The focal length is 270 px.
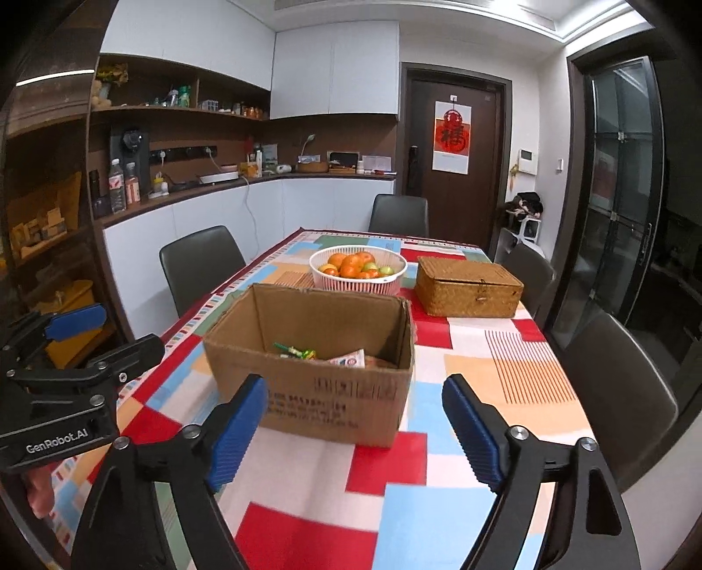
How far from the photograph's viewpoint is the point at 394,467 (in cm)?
29.3

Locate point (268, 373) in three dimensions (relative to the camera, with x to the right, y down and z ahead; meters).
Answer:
(-0.092, 0.076, 0.269)

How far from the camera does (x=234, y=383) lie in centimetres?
29.0

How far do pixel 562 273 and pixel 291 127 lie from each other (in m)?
2.532

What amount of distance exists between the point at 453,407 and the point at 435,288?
501 millimetres

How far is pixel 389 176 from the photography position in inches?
74.43

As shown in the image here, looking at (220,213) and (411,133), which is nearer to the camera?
(220,213)

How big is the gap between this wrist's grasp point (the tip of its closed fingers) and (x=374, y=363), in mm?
281

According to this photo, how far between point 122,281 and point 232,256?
49.5 centimetres

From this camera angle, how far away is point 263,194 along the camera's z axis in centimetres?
174.7

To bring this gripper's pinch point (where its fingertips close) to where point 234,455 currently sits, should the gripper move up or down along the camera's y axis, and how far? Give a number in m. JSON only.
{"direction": "down", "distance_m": 0.019}

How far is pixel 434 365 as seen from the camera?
0.469m

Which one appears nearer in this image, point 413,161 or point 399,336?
point 399,336

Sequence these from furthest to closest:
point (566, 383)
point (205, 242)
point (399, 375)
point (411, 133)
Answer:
point (411, 133) → point (205, 242) → point (566, 383) → point (399, 375)

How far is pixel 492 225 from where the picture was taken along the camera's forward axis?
2172 millimetres

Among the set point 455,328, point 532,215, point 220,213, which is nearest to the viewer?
point 455,328

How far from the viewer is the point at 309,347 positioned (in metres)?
0.432

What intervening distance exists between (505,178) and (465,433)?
248.5cm

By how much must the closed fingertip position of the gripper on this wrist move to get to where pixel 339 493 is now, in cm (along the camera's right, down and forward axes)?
(-1.9, 18.9, 13.1)

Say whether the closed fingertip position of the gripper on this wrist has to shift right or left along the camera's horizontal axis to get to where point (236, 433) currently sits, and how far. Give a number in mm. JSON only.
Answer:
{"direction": "left", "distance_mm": 45}

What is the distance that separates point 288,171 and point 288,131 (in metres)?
0.434

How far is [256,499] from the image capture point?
241mm

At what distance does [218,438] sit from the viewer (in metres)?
0.073

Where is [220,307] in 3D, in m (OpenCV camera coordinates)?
(-0.330, 0.013, 0.605)

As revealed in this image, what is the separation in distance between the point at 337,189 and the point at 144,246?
4.835 ft

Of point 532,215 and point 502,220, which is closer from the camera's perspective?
point 532,215

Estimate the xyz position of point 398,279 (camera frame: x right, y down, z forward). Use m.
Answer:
(0.106, -0.056, 0.658)
